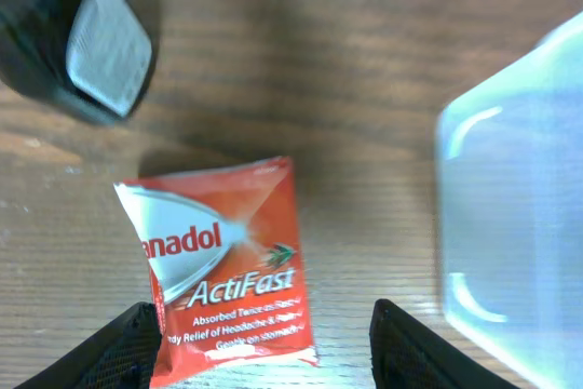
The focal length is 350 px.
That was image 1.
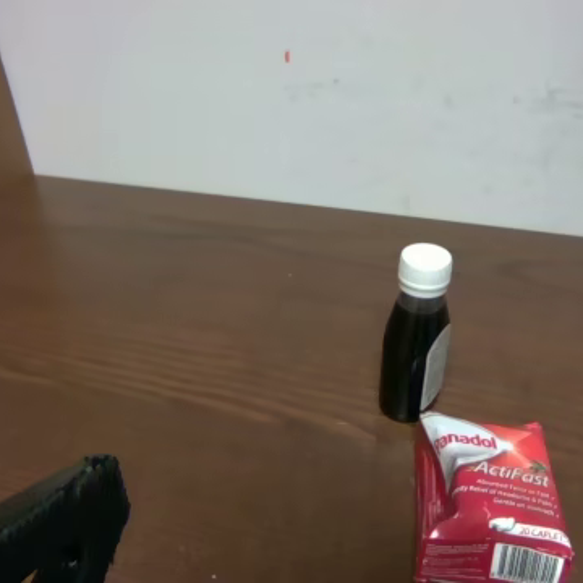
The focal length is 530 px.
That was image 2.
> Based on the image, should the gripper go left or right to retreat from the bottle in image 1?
Right
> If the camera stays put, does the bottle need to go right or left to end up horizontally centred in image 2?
Left
